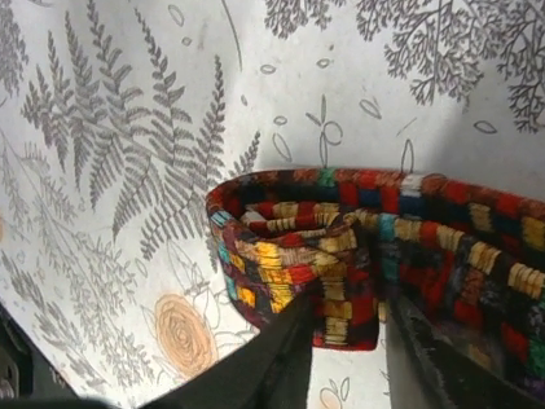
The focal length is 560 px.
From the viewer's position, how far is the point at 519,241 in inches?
4.73

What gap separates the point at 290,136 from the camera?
0.565ft

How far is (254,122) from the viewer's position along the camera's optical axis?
0.18m

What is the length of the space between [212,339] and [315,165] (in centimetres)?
9.6

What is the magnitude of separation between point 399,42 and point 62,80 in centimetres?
16.7

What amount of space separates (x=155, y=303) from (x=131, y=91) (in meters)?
0.09

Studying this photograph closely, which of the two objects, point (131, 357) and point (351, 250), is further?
point (131, 357)

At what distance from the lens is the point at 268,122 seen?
6.98 inches

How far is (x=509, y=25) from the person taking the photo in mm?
119

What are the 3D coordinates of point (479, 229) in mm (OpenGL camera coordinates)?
(49, -6, -128)

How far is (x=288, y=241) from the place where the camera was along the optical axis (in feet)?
0.45

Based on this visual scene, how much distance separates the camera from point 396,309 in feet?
0.41

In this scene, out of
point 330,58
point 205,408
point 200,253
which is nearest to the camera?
point 205,408

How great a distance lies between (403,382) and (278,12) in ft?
0.36

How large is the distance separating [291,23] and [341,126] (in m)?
0.03

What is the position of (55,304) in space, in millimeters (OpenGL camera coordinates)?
(-118, -56, -324)

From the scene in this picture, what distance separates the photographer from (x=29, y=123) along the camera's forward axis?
0.29m

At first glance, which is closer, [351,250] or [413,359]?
[413,359]

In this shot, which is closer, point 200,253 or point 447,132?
point 447,132

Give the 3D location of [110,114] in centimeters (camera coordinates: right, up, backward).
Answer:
(-6.3, 3.5, -23.7)

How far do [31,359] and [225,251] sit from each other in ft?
0.88

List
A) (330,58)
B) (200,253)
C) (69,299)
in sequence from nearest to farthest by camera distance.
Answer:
(330,58)
(200,253)
(69,299)

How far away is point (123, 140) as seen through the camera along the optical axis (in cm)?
23.5
